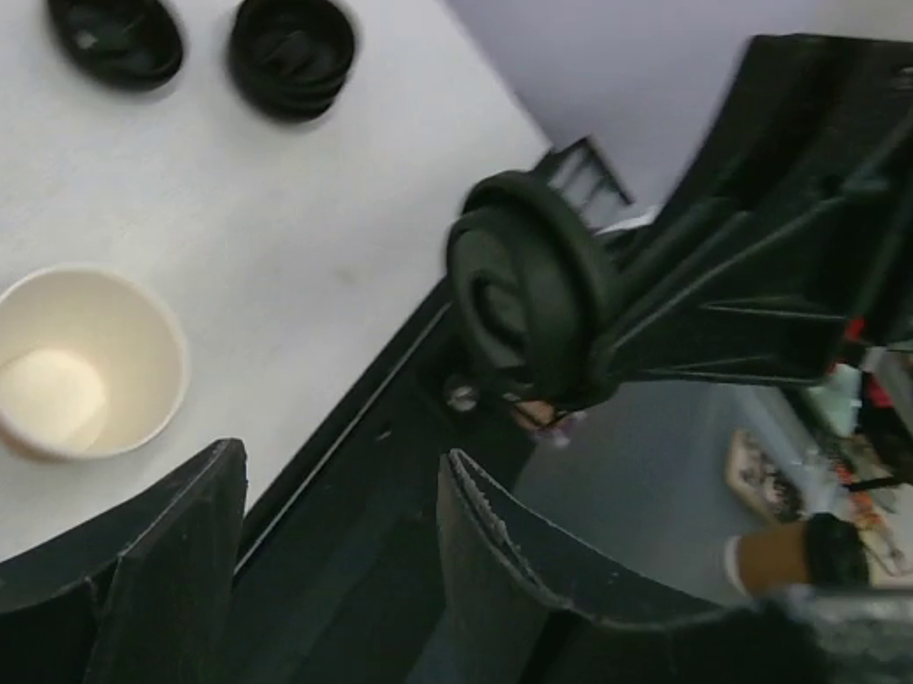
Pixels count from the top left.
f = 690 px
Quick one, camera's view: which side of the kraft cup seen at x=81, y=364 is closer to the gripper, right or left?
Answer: right
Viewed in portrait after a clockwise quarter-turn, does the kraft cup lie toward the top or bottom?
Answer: top
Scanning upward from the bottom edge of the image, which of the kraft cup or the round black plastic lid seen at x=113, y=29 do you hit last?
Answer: the round black plastic lid
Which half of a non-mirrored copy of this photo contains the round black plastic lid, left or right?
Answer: left
